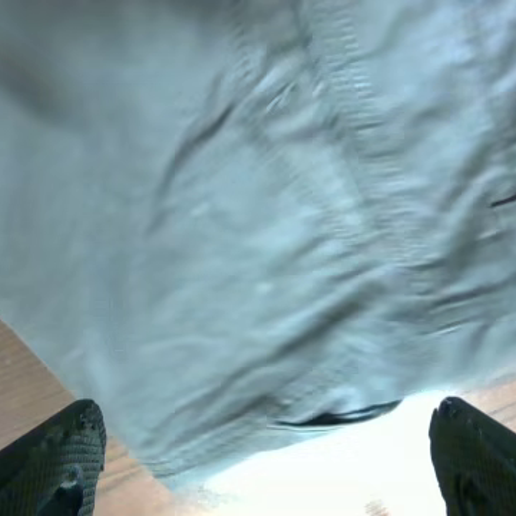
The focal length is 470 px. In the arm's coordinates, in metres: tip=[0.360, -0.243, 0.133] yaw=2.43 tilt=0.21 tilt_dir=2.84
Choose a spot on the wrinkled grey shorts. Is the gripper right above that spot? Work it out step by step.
Wrinkled grey shorts: at (271, 199)
Where the gripper would land: (211, 224)
Offset right in the picture ≈ 0.028 m
Offset up in the picture ≈ 0.011 m
Picture right, in the arm's axes = (cos(yaw), sin(yaw)) = (cos(2.43), sin(2.43)) = (-0.757, 0.653)
Picture up, in the arm's axes = (-sin(yaw), cos(yaw)) = (-0.653, -0.757)
Move = offset right * picture right + offset up * picture up = 0.028 * (-0.757, 0.653) + 0.011 * (-0.653, -0.757) = (-0.028, 0.010) m
Target = tip + move = (0.360, -0.243) + (-0.028, 0.010) = (0.332, -0.233) m
Distance to move = sqrt((-0.028)^2 + 0.010^2) = 0.030 m
Lined up (within 0.02 m)? 0.030 >= 0.02, so no
